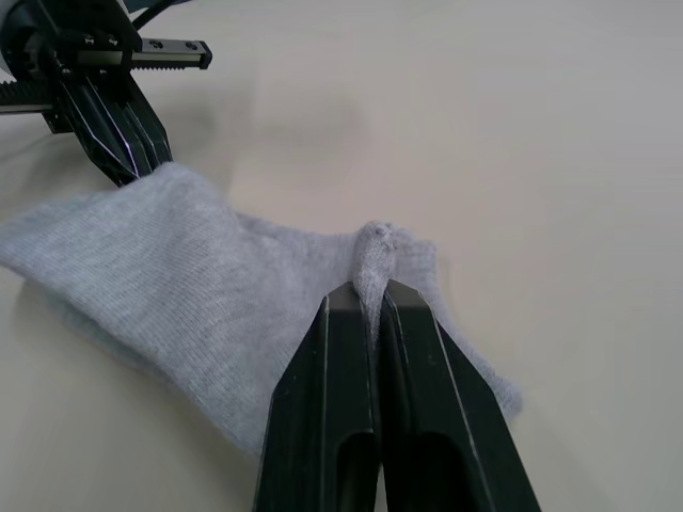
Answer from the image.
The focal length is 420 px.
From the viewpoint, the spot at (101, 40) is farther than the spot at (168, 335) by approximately 0.067 m.
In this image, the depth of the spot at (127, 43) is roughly 0.186 m.
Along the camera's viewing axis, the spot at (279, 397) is 0.063 m out.
